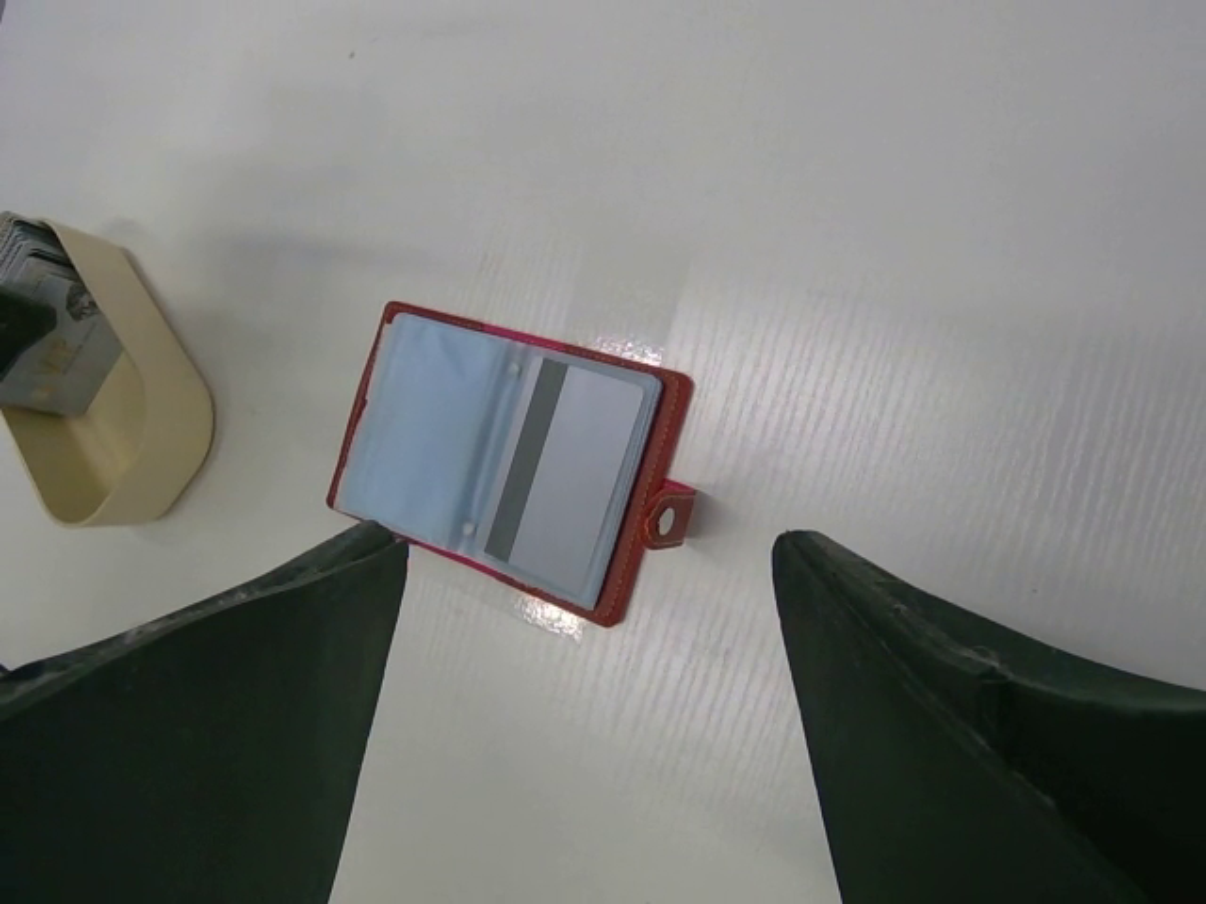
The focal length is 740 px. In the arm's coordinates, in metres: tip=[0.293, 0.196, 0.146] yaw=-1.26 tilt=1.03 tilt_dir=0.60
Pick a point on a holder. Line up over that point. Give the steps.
Holder: at (509, 458)
Spot straight below the gripper: (750, 532)
Gap right in the picture ≈ -0.100 m
Gap up in the picture ≈ 0.030 m
Picture right, in the arm's axes = (cos(yaw), sin(yaw)) = (cos(-1.26), sin(-1.26)) = (0.306, -0.952)
Picture up, in the arm's axes = (-sin(yaw), cos(yaw)) = (0.952, 0.306)
Move = gap right × picture right + gap up × picture up = -0.100 × (0.306, -0.952) + 0.030 × (0.952, 0.306) = (-0.002, 0.104) m
New position = tip + move = (0.293, 0.196) + (-0.002, 0.104) = (0.291, 0.300) m
Distance to move = √((-0.002)² + 0.104²) = 0.104 m
Lined up before the move (within 0.02 m)? 0.104 ≥ 0.02, so no
